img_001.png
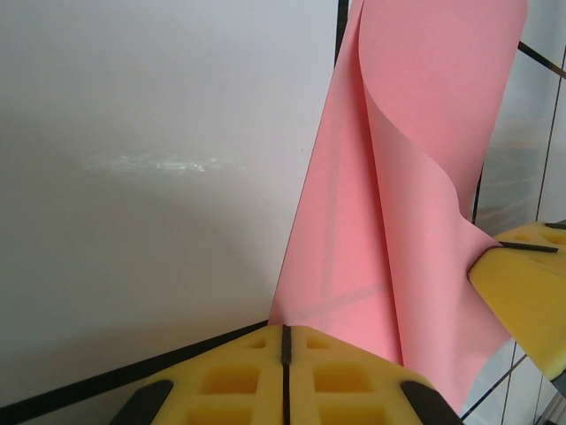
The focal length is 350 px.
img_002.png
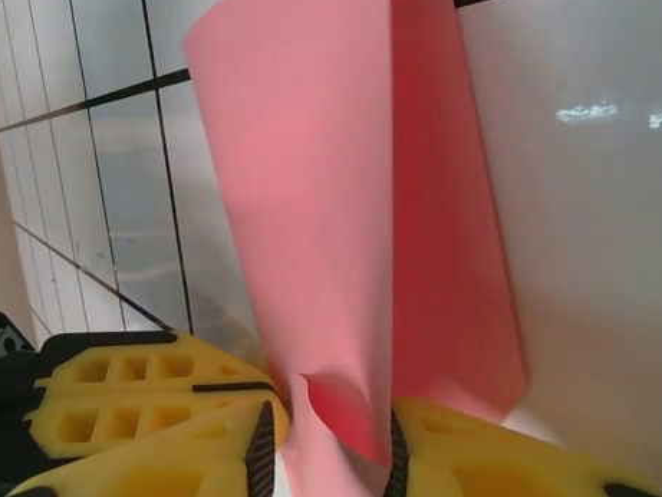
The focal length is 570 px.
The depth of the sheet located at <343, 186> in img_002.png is 11cm.
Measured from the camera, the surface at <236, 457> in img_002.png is 7cm away.
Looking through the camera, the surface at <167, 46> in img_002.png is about 18cm away.
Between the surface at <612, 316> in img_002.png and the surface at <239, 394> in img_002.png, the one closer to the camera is the surface at <612, 316> in img_002.png.
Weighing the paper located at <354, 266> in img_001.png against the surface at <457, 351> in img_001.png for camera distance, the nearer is the paper located at <354, 266> in img_001.png.
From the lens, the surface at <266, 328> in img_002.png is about 16cm away.
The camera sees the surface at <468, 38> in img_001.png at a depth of 13cm.
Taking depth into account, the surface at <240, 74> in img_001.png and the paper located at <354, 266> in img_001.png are 7cm apart.
